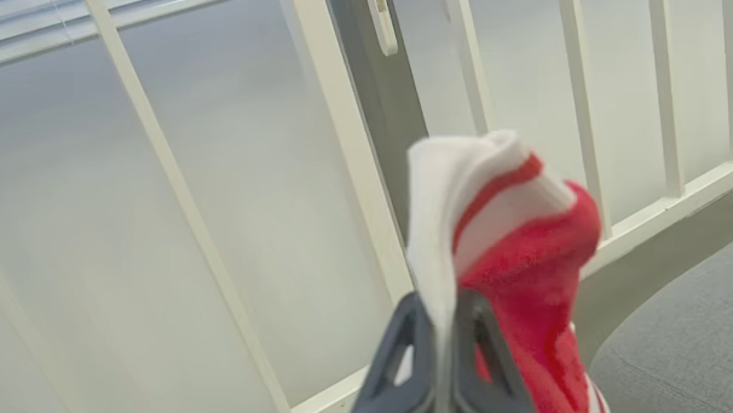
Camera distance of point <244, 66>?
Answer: I'd say 82.7 centimeters.
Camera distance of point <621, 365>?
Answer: I'd say 56.3 centimeters.
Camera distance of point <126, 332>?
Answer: I'd say 87.5 centimeters.
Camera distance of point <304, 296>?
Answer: I'd say 97.3 centimeters.
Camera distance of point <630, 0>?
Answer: I'd say 99.5 centimeters.
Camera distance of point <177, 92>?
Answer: I'd say 81.8 centimeters.
